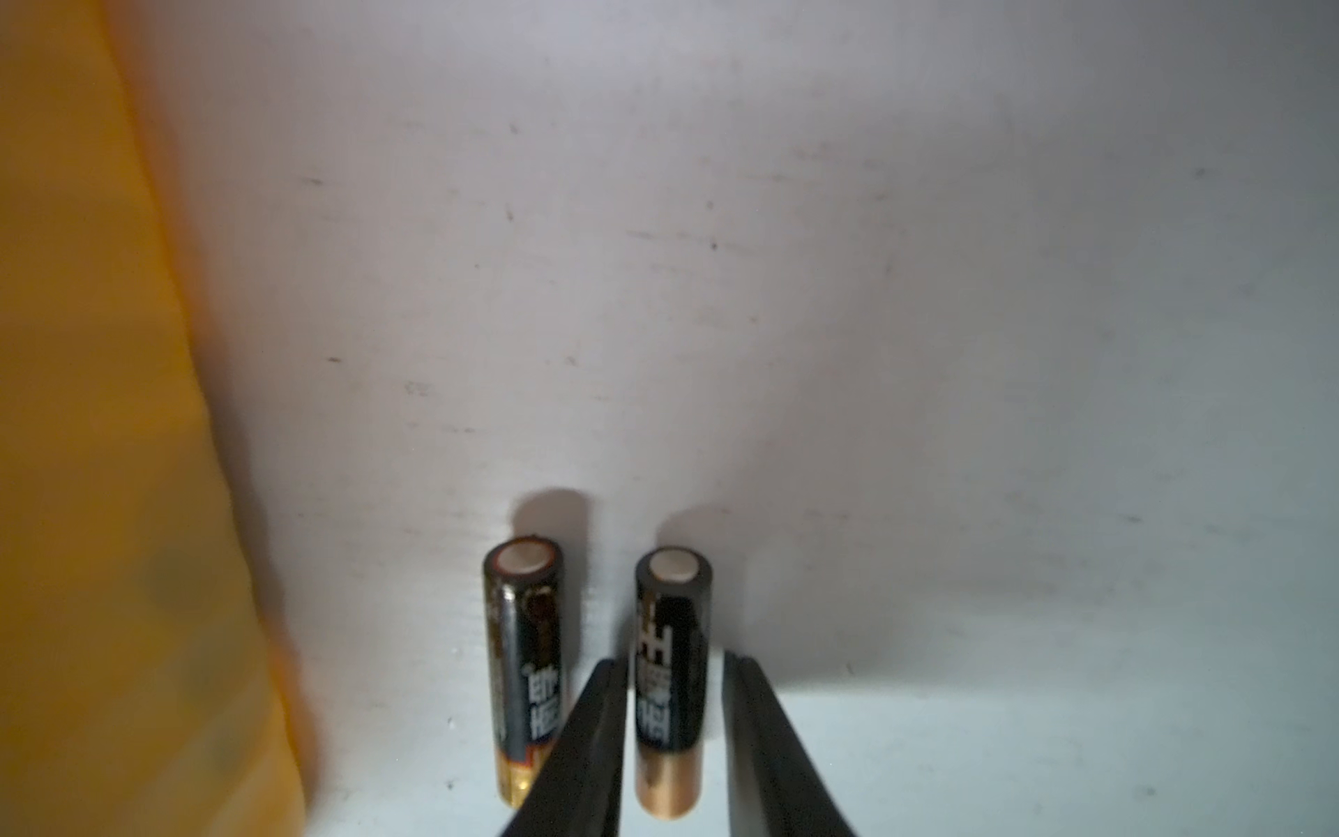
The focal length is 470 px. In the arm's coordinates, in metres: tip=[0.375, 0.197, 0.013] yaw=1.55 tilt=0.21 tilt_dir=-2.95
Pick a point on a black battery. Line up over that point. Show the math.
Black battery: pixel (670, 653)
Spot straight below the gripper: (669, 684)
Gap right in the image ≈ 0.001 m
Gap up in the image ≈ 0.016 m
Image right, in the arm's axes = (cos(yaw), sin(yaw)) = (cos(1.55), sin(1.55)) = (0.021, 1.000)
Image up, in the arm's axes = (-sin(yaw), cos(yaw)) = (-1.000, 0.021)
Move = gap right × image right + gap up × image up = 0.001 × (0.021, 1.000) + 0.016 × (-1.000, 0.021) = (-0.016, 0.001) m
Target = tip + move = (0.375, 0.197) + (-0.016, 0.001) = (0.359, 0.198) m
Distance to move = √((-0.016)² + 0.001²) = 0.016 m
Lined up to begin with (within 0.02 m)? 0.016 < 0.02, so yes
